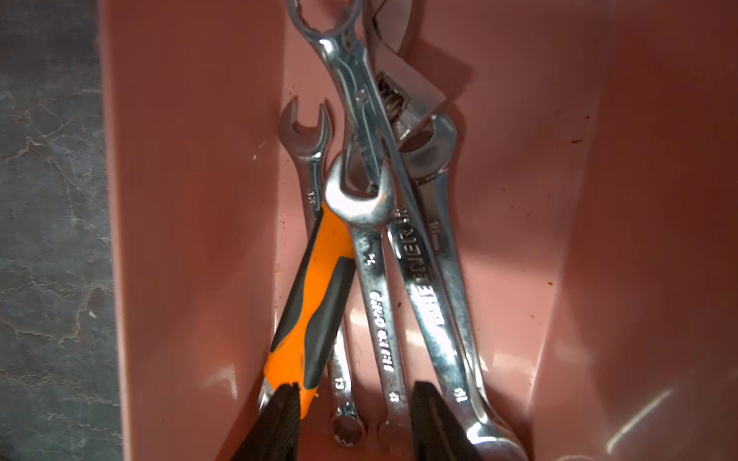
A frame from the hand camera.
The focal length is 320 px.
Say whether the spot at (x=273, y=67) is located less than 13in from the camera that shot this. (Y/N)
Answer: Y.
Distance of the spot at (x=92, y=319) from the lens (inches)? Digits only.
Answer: 8.3
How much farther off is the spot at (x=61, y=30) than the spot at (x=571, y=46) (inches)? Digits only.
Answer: 1.9
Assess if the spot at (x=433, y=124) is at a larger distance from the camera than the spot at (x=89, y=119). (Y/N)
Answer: N.
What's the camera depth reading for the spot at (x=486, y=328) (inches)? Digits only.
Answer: 6.2
